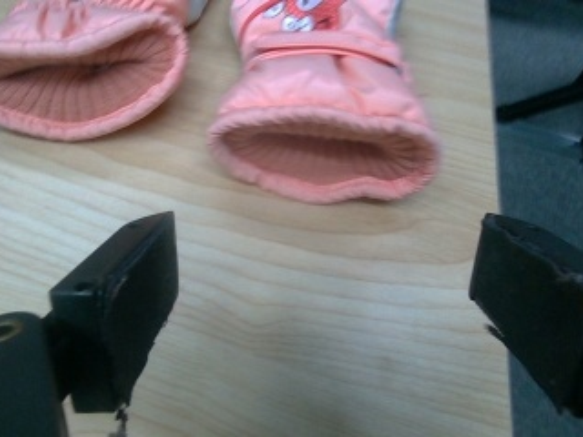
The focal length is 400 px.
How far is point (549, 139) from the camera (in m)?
1.164
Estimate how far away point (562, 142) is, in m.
1.155
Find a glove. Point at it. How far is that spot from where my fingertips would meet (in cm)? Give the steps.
Where the fingertips would meet: pixel (316, 241), depth ≈ 11.2 cm
Glove: pixel (330, 150), depth ≈ 18.0 cm
Ahead = object depth − fingertip depth = 18.0 − 11.2 = 6.8 cm
Right of the fingertips ≈ 1.2 cm
Down from the fingertips ≈ -3.7 cm
Total distance = √(ahead² + right² + down²) = √(6.8² + 1.2² + (-3.7)²) = 7.8 cm
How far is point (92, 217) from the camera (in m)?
0.170
